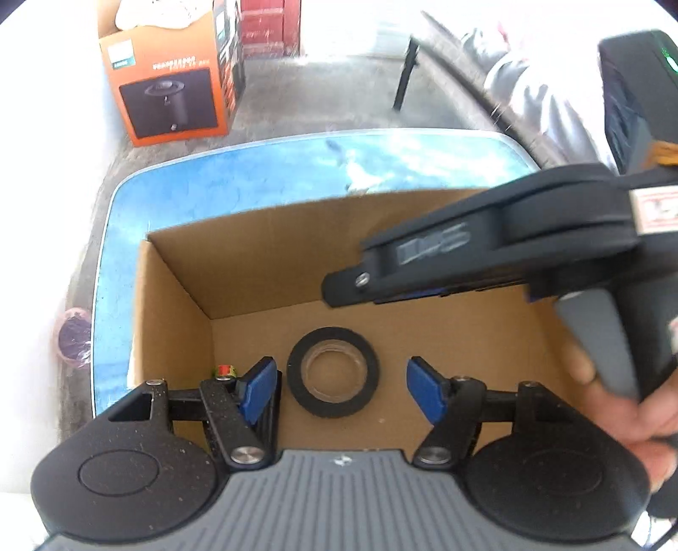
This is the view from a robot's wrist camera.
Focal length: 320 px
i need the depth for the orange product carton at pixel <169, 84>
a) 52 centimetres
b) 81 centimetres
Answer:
b) 81 centimetres
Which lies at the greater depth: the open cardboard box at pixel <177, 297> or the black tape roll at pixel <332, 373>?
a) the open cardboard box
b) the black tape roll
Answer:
b) the black tape roll
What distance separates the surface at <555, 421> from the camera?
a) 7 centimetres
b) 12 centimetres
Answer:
a) 7 centimetres
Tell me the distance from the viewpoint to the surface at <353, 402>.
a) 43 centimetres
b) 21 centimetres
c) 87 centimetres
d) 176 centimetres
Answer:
b) 21 centimetres
